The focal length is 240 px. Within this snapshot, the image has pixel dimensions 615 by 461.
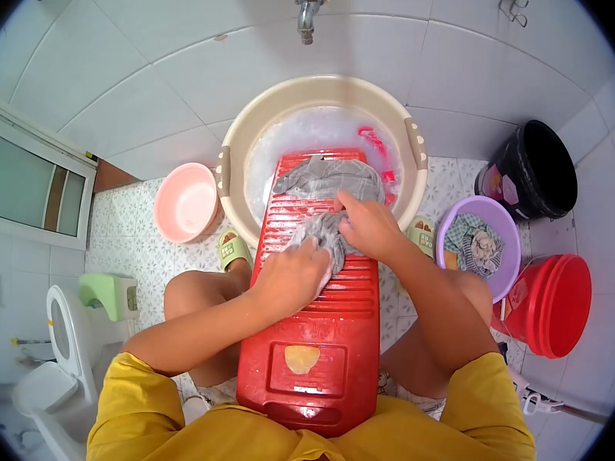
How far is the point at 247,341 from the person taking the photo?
30.9 cm

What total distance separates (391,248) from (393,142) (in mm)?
305

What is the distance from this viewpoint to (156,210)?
2.844ft

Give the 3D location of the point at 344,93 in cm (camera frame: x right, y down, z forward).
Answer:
(8.8, -32.3, 48.6)

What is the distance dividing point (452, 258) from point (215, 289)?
77.8 centimetres

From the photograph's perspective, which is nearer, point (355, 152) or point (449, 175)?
point (355, 152)

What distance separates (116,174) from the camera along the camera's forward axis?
104.1cm

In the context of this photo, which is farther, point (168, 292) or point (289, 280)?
point (168, 292)

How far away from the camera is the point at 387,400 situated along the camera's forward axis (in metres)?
0.303

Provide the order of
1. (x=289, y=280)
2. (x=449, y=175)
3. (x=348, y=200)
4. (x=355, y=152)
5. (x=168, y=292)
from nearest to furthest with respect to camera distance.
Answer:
(x=289, y=280) → (x=348, y=200) → (x=168, y=292) → (x=355, y=152) → (x=449, y=175)

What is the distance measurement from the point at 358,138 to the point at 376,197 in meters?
0.167

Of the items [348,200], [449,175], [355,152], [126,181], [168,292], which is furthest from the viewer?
[126,181]

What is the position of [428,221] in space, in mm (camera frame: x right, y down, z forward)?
(442, -33, 786)

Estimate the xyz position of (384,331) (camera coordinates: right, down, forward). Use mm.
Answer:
(268, 349, 737)

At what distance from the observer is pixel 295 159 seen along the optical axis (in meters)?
0.516

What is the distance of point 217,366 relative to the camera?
383 mm

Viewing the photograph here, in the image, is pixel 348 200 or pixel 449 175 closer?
pixel 348 200

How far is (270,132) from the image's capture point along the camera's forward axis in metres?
0.537

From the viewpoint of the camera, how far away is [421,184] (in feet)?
1.285

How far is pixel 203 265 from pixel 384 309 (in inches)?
28.02

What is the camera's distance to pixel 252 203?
513 mm

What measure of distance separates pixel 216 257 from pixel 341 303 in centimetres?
69.8

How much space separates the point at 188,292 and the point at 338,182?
0.336 m
